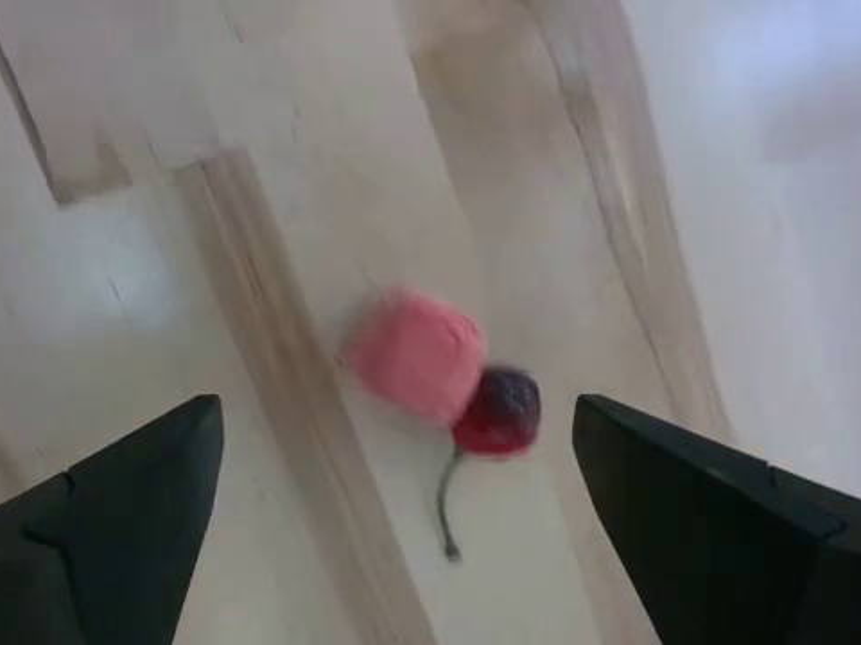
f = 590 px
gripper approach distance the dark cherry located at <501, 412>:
2.0 centimeters.
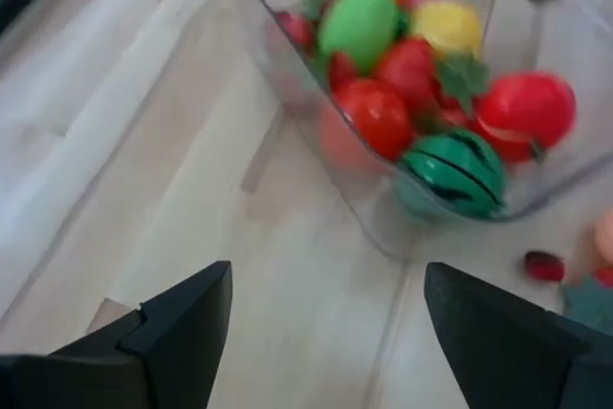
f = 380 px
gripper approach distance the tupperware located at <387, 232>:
13.5 centimeters.
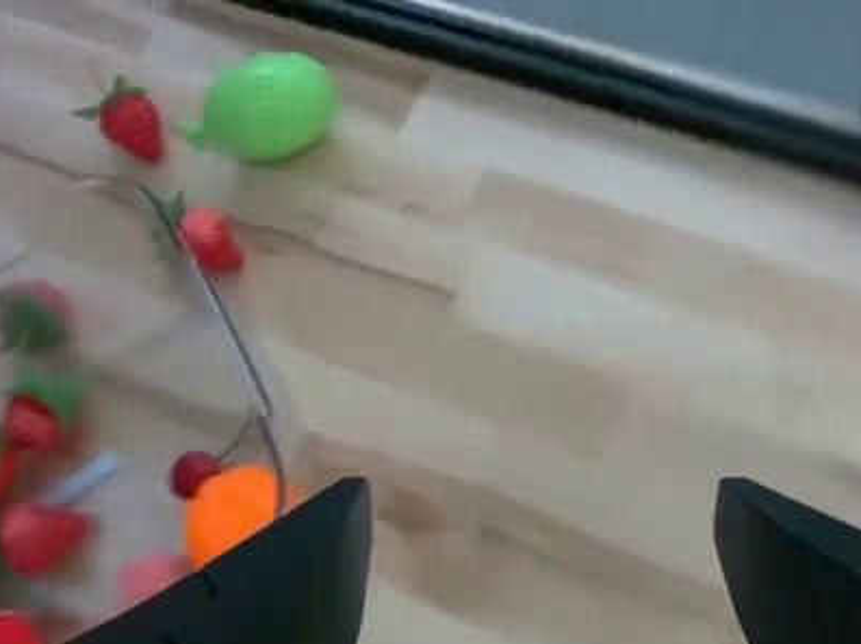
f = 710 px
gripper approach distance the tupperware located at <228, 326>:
25.9 centimeters.
